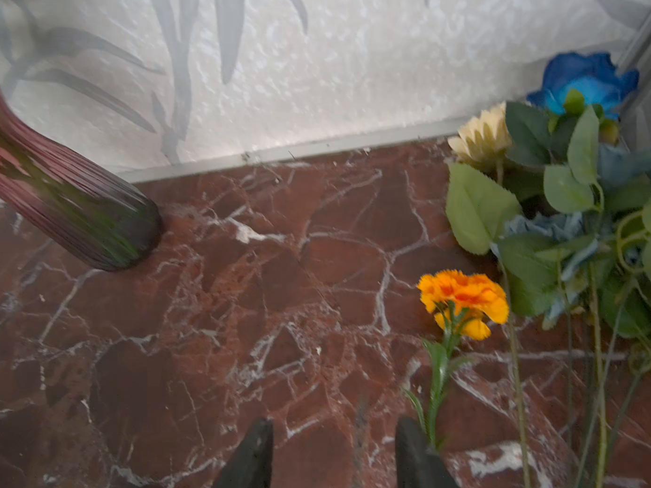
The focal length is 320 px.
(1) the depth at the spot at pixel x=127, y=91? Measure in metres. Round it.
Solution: About 0.40 metres.
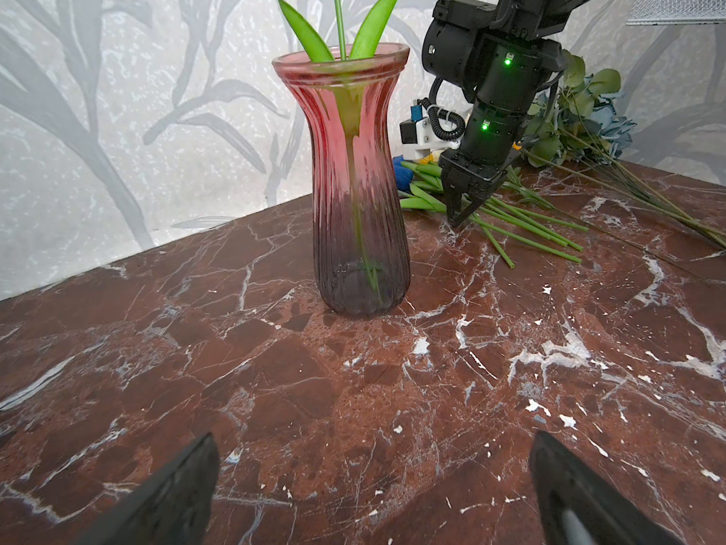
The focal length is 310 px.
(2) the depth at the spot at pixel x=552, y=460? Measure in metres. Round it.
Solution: About 0.08 metres.
